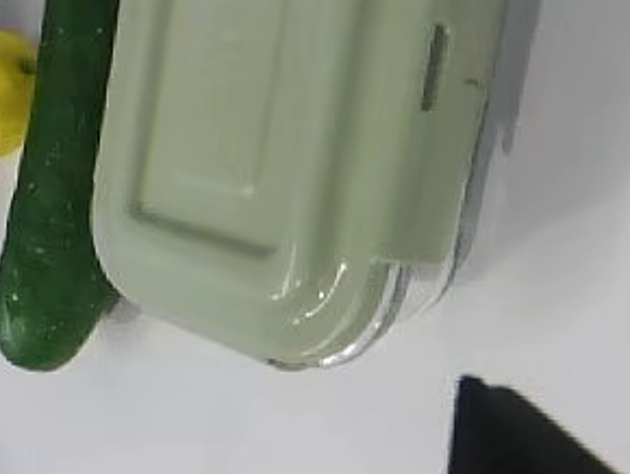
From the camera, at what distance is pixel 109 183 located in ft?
0.891

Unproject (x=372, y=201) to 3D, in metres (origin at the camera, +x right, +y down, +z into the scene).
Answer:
(0.012, -0.007, 0.222)

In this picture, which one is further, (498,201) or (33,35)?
(33,35)

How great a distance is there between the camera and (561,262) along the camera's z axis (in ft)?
0.844

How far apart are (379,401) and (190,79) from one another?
0.101 m

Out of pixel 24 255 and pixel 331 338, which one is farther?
pixel 24 255

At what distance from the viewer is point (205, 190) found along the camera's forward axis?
0.819ft

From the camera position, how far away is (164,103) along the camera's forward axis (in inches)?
10.23

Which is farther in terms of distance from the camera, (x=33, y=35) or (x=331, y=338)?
(x=33, y=35)

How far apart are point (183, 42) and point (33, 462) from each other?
0.204 meters

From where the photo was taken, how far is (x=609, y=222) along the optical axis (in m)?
0.250

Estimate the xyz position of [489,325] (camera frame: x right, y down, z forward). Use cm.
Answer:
(4.3, 2.2, 26.9)

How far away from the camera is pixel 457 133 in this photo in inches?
9.02

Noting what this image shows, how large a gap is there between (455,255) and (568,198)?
3.2 centimetres

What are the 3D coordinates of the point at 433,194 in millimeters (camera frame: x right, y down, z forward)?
(25, -9, 228)

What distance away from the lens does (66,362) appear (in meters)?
0.347

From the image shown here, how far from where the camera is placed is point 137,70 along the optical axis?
265 mm

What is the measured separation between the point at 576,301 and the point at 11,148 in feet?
0.717

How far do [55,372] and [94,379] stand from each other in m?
0.022

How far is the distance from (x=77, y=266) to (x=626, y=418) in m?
0.169

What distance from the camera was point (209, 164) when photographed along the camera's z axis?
24.9cm
